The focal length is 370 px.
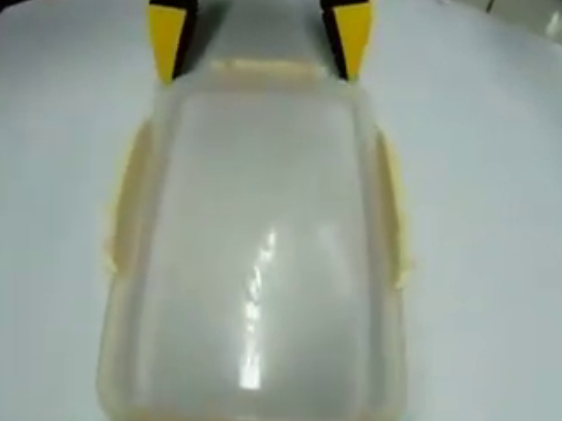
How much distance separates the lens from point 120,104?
0.187 meters

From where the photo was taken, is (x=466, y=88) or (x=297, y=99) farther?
(x=466, y=88)

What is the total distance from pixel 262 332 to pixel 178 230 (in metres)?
0.054

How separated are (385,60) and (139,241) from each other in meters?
0.185

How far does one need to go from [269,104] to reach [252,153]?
0.035 metres

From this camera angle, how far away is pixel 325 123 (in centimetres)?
18.5

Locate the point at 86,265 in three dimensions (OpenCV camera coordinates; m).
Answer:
(-0.080, 0.021, 0.137)

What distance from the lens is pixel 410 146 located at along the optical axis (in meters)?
0.184

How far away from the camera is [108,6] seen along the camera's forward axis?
25.3cm

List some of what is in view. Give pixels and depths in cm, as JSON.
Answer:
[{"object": "container", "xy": [252, 271], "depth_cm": 14.1}]

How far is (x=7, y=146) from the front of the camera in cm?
17.0

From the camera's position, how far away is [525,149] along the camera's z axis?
0.198 m

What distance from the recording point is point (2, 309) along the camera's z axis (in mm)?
123

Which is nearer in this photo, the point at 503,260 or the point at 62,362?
the point at 62,362

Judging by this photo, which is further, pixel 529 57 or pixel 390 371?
pixel 529 57

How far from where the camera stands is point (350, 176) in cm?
16.9

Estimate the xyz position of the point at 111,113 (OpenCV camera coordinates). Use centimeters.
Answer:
(-8.9, -5.6, 18.3)

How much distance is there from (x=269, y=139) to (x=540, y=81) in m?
0.253
